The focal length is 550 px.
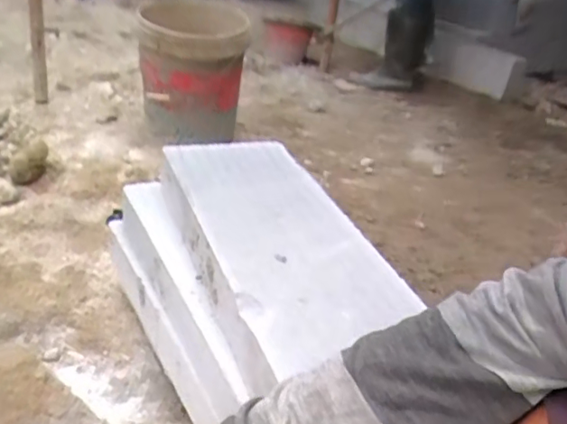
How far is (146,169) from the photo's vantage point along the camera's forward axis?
1.477m

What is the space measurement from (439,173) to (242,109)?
0.784 m

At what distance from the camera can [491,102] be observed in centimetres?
231.6

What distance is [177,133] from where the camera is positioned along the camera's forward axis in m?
1.575

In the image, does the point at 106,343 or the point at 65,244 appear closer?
the point at 106,343

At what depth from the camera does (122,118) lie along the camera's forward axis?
1829mm

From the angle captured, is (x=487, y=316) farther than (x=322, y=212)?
No

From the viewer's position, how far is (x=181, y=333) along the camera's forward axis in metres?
0.687

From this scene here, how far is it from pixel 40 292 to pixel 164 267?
0.377m

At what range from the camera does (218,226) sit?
66.5 cm

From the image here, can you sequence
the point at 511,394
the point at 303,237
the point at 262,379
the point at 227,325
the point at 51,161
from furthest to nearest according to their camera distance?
1. the point at 51,161
2. the point at 303,237
3. the point at 227,325
4. the point at 262,379
5. the point at 511,394

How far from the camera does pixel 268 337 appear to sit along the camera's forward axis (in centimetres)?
52.8

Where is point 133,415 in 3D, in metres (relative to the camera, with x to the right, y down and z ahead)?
(-0.210, 0.284, 0.771)

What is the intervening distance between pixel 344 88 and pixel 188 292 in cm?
188.2

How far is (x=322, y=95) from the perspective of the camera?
7.529 ft

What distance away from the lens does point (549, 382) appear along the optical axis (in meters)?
0.281

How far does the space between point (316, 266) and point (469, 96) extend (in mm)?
2179

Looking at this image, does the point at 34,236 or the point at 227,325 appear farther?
the point at 34,236

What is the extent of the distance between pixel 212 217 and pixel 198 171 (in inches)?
5.13

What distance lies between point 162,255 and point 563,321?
1.838 ft

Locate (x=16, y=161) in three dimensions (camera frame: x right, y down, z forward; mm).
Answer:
(-689, -130, 1425)

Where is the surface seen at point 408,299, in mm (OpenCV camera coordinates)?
(136, 96, 596)

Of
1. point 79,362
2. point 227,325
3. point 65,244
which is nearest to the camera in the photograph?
point 227,325
